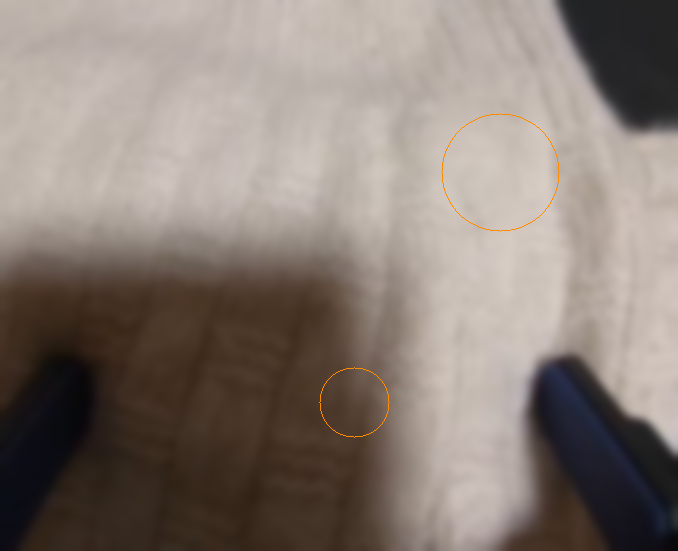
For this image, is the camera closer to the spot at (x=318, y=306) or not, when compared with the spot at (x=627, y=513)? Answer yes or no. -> no
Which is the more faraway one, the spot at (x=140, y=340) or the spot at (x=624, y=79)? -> the spot at (x=624, y=79)
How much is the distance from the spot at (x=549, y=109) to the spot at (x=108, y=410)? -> 13.8 cm
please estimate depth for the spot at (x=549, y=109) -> 14.1 cm
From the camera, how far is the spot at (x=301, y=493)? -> 9.7 cm
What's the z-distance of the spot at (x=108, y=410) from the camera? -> 9.9 cm
